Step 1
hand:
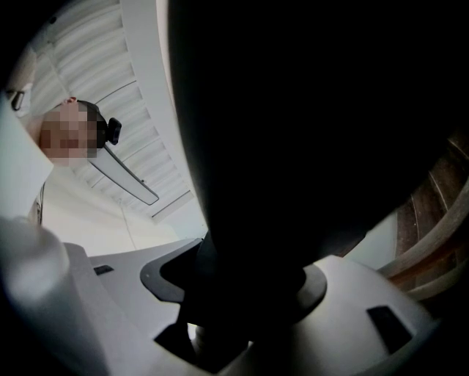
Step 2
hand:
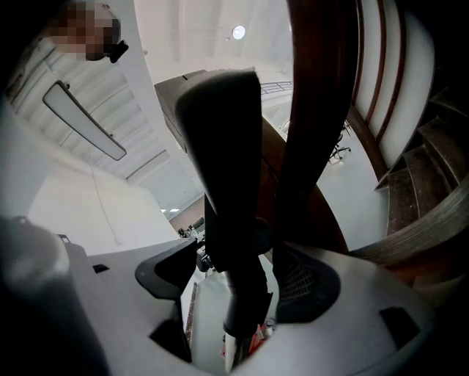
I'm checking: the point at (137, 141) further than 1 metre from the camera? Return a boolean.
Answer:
True
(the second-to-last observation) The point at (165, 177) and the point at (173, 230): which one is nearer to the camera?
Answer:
The point at (165, 177).
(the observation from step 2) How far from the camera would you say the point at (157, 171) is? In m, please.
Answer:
2.36 metres.
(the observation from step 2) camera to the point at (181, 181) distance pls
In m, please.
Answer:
3.63 metres.
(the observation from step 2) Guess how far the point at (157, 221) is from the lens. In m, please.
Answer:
2.18 metres.
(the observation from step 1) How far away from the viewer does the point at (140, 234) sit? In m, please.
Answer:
1.40 metres.
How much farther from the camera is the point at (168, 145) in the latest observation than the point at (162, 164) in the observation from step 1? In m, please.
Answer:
0.40 metres.
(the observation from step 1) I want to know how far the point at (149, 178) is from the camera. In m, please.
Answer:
1.48 metres.
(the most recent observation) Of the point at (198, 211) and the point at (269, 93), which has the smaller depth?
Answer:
The point at (269, 93).
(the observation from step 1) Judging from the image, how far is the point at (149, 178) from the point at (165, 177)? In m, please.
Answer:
0.28 metres.
